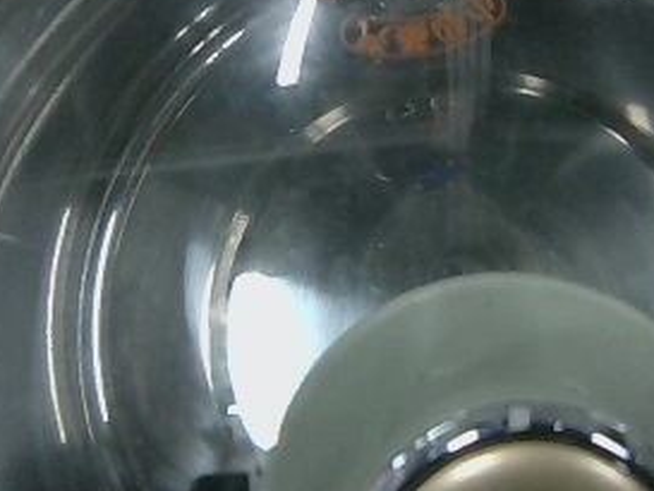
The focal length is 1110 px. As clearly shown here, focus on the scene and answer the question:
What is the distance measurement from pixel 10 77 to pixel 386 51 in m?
0.091

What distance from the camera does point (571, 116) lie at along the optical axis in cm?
26.8

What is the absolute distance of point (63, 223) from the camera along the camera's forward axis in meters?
0.230

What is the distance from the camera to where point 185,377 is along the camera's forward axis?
275 millimetres

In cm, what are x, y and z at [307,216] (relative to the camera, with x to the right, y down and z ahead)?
(-0.5, -0.7, 27.6)

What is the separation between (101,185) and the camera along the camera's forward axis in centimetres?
23.6

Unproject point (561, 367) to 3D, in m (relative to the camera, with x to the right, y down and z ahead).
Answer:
(0.032, 0.017, 0.153)

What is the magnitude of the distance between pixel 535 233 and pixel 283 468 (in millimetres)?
140

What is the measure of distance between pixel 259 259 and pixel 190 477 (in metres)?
0.053

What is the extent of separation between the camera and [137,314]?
26.0cm

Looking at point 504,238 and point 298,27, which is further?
point 504,238

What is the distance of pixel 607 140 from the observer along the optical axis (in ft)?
0.877

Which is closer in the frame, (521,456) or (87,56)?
(521,456)

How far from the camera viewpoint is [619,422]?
15.1cm

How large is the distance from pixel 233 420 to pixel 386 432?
5.41 inches

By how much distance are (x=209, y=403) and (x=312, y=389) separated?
12.6 centimetres

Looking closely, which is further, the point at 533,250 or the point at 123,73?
the point at 533,250

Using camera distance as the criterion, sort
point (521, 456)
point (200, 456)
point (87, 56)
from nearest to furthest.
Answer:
1. point (521, 456)
2. point (87, 56)
3. point (200, 456)

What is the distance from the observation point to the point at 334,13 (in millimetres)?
239

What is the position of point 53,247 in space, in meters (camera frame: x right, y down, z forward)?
(-0.055, 0.000, 0.230)

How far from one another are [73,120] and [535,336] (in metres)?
0.107

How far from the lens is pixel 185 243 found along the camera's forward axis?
262 mm

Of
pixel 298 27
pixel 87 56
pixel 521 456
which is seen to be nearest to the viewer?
pixel 521 456
